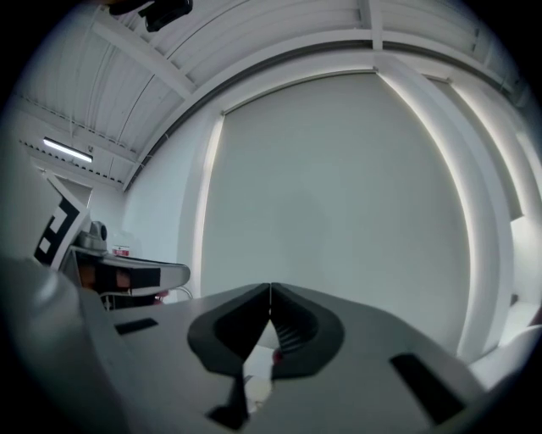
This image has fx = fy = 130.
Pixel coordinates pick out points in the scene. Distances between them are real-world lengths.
### Kindly provide the distance between the spot at pixel <297, 125> and the spot at pixel <270, 208>. Tell me briefly.
About 53.6 cm apart.

### Which one is more in the foreground, the spot at pixel <323, 198> or the spot at pixel <210, 276>? Answer in a sentence.
The spot at pixel <323, 198> is nearer the lens.

### Using depth, how far is the spot at pixel <210, 276> from the spot at pixel <323, 198>? Tell me briefly.
Roughly 71.5 cm in a straight line.

### the spot at pixel <282, 169> further from lens than the spot at pixel <222, 201>
No

### The spot at pixel <190, 241> is less than 30 cm from camera, true?
No

### Please report the distance between the lens and the spot at pixel <270, 208>. Answer in a sentence.
It's roughly 60.2 cm from the lens.

